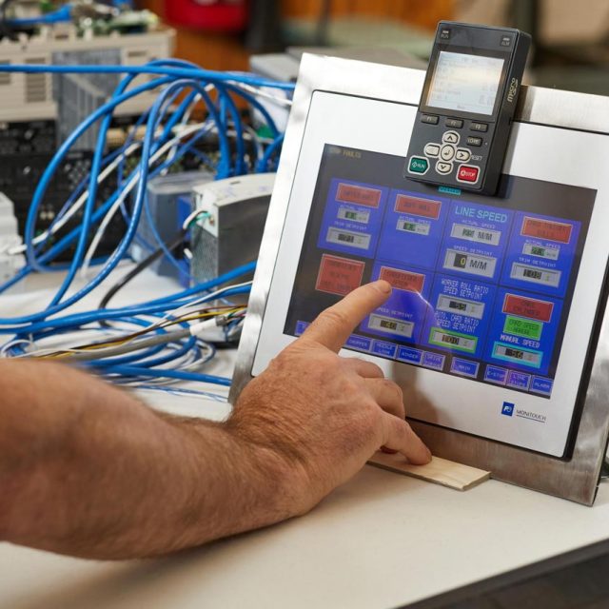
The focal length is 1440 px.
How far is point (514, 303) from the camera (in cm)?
120.1
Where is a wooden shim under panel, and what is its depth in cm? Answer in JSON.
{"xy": [433, 471], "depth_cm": 120.4}
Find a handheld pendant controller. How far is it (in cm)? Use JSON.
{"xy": [467, 107], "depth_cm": 120.9}
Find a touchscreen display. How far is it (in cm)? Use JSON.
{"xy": [446, 267], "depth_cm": 122.3}
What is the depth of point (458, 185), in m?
1.210
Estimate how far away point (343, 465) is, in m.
1.143
